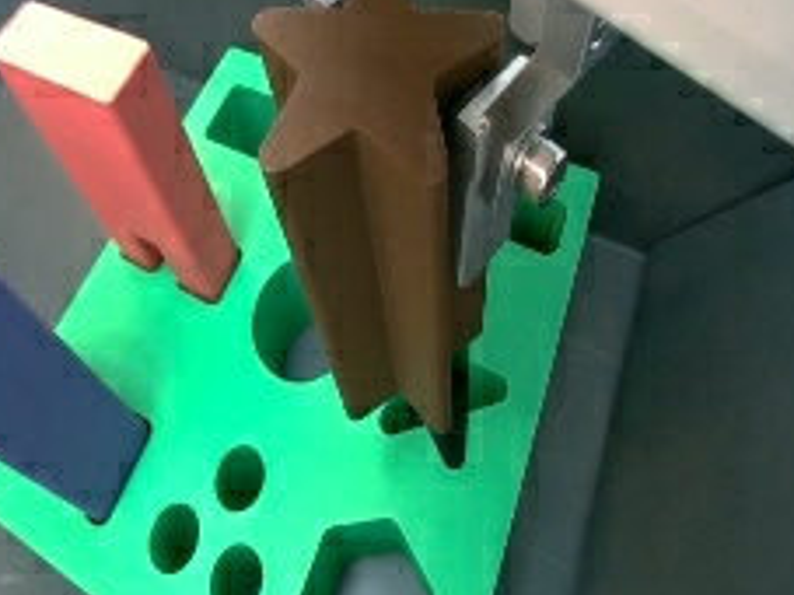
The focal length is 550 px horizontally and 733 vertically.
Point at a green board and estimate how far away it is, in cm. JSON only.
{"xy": [229, 547], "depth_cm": 22.3}
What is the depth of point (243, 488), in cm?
25.7
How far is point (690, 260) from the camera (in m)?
0.278
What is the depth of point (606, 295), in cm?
30.3
